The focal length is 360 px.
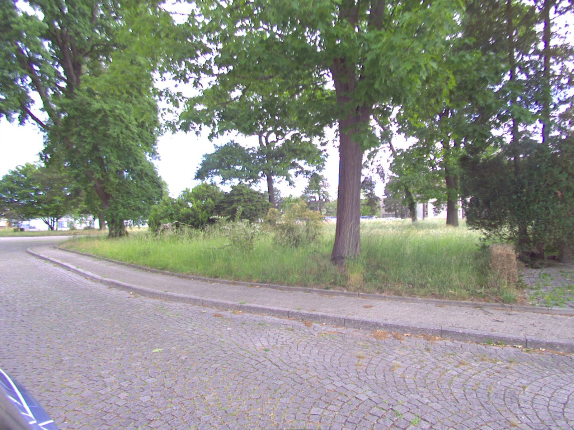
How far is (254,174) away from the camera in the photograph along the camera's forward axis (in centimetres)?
2451

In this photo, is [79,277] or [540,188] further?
[79,277]

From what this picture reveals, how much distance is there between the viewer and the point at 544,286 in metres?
6.75

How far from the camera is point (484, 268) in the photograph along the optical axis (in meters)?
8.20

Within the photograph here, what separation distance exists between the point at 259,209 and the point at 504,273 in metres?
15.0

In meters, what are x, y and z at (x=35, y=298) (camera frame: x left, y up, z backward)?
(5.30, -1.71, -7.75)

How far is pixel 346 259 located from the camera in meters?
8.48

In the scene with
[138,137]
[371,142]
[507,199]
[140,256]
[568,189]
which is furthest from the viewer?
[138,137]

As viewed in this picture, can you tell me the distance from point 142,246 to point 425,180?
2586 cm

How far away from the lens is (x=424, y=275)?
24.1ft

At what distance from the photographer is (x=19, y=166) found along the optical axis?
58729 mm

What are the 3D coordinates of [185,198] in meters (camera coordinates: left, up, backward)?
(5.98, 0.95, -21.36)

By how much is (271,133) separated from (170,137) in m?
1.88

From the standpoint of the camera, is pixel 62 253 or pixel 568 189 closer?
pixel 568 189

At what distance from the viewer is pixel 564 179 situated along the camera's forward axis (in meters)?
8.50

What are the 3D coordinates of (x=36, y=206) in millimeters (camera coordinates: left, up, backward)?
(38771, 1266, -57070)

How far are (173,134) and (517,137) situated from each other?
8186 millimetres

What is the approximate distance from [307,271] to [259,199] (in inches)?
509

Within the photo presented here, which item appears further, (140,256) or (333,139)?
(140,256)

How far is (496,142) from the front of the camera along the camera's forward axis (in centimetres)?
901

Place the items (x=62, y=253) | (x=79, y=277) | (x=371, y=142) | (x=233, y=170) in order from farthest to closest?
(x=233, y=170) > (x=62, y=253) > (x=79, y=277) > (x=371, y=142)

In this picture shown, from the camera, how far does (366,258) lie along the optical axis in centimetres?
850

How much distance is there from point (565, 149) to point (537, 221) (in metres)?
1.93
